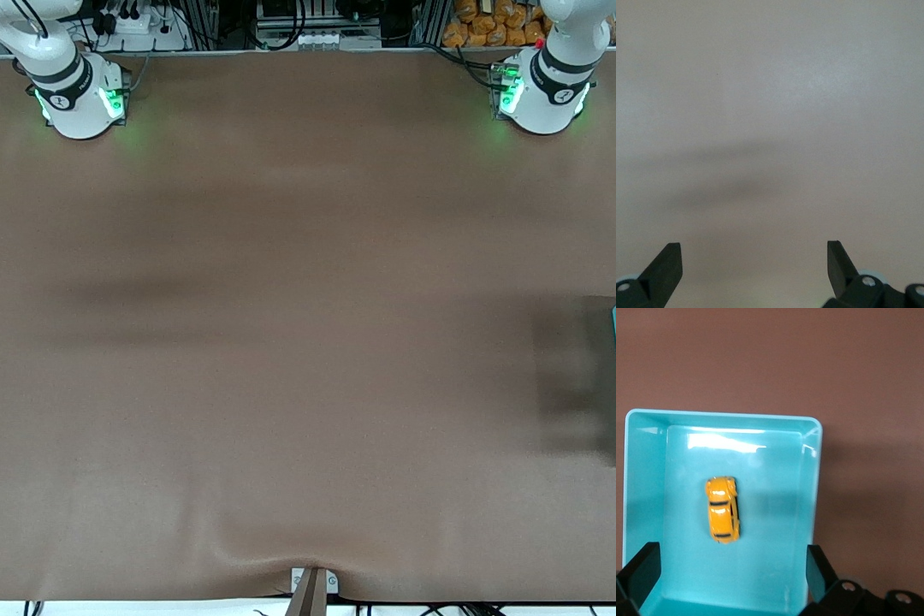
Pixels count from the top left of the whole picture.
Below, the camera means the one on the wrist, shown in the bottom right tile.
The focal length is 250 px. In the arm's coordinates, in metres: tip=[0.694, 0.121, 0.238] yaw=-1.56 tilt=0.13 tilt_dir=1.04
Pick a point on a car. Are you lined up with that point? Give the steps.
Car: pixel (722, 509)
Where the gripper would land: (759, 499)
Error right in the image ≈ -0.053 m
Error up in the image ≈ -0.008 m
Image right, in the arm's axes = (cos(yaw), sin(yaw)) = (cos(-1.56), sin(-1.56)) = (0.011, -1.000)
Image up, in the arm's axes = (-sin(yaw), cos(yaw)) = (1.000, 0.011)
Move = error right * image right + error up * image up = -0.053 * (0.011, -1.000) + (-0.008) * (1.000, 0.011) = (-0.009, 0.053) m
Target = tip + move = (0.694, 0.121) + (-0.009, 0.053) = (0.685, 0.174) m
Length of the move = sqrt((-0.009)^2 + 0.053^2) = 0.054 m
Lined up (within 0.02 m)? 0.054 >= 0.02, so no
